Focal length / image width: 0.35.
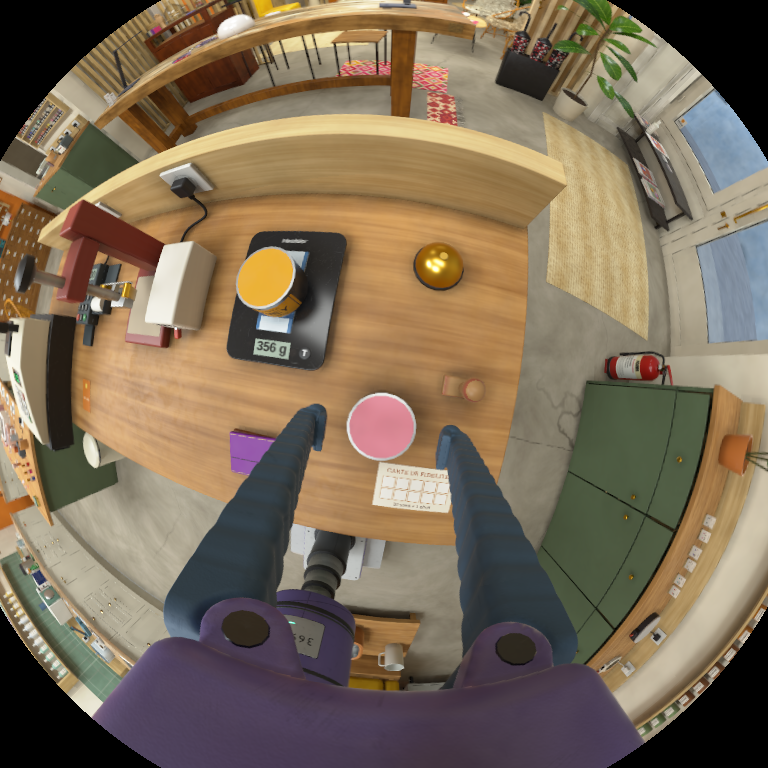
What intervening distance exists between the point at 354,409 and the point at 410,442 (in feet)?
0.27

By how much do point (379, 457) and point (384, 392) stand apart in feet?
0.28

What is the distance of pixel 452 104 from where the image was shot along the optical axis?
1202 millimetres

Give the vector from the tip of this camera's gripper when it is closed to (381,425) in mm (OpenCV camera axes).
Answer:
(-1, -7, 37)

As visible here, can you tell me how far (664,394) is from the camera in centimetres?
68.7

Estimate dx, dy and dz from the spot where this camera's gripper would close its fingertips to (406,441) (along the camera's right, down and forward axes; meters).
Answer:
(0.031, 0.014, 0.037)

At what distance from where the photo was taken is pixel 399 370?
0.39 meters

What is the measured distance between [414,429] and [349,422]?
0.08 m

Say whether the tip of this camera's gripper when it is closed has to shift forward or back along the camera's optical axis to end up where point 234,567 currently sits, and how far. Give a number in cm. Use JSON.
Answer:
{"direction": "back", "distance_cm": 24.8}

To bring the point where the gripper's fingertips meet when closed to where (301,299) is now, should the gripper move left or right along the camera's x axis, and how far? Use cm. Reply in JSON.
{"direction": "left", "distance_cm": 11.5}

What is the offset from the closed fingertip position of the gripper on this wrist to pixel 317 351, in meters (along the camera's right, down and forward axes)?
(-0.093, -0.106, 0.077)

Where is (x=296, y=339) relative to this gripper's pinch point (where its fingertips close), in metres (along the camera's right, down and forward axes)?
(-0.126, -0.124, 0.077)

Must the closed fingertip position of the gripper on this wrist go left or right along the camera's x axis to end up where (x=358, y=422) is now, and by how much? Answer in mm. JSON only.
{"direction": "left", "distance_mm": 30}

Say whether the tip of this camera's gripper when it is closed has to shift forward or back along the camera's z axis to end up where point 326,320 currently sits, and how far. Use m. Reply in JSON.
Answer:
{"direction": "forward", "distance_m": 0.075}

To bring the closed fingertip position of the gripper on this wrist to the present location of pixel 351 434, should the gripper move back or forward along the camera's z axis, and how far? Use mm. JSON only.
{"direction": "forward", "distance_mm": 37}

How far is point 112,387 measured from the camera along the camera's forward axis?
1.306ft

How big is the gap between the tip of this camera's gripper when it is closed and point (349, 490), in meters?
0.16

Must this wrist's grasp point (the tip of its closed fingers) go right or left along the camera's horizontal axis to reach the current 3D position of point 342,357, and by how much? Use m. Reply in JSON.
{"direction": "left", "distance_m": 0.059}

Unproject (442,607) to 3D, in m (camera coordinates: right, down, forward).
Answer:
(0.406, 1.549, 1.370)

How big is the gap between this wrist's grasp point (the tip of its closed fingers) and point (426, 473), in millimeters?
147
